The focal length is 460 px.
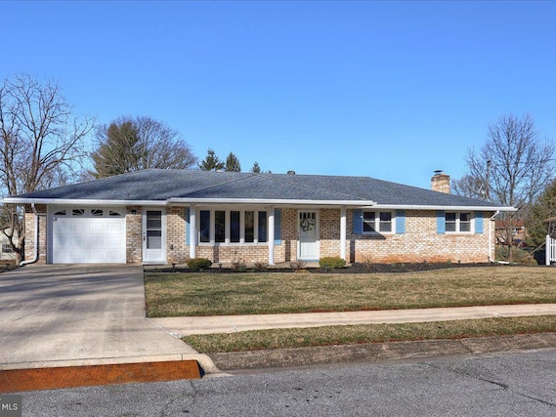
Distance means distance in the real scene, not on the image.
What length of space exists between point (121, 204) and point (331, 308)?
1093cm

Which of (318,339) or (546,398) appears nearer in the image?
(546,398)

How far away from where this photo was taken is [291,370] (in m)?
5.74

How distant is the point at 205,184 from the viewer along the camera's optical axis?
2029cm

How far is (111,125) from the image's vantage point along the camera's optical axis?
138 ft

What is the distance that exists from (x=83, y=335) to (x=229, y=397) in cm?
326

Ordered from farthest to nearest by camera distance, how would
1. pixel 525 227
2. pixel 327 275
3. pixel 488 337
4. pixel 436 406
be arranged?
pixel 525 227 > pixel 327 275 > pixel 488 337 > pixel 436 406

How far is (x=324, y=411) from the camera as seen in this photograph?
4344 millimetres

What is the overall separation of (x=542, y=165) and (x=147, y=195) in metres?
27.7

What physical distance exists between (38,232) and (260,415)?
15584mm

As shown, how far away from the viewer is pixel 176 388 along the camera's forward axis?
16.2 ft

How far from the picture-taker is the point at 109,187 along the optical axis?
18.9 meters

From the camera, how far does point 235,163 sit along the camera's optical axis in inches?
1912

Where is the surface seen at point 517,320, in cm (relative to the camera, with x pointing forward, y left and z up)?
(825, -420, -197)

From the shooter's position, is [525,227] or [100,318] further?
[525,227]

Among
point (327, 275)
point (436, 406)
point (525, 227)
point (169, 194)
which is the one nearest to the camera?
point (436, 406)

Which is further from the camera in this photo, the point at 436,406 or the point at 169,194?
the point at 169,194

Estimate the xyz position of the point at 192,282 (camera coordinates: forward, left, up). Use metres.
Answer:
(12.33, 2.27, -1.98)

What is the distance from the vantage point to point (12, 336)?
6711mm

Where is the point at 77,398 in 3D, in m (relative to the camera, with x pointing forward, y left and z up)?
(4.55, 1.99, -1.89)

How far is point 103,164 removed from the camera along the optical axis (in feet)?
134

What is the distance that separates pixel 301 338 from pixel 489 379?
8.03 feet

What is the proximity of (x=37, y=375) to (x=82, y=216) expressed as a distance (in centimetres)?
1329
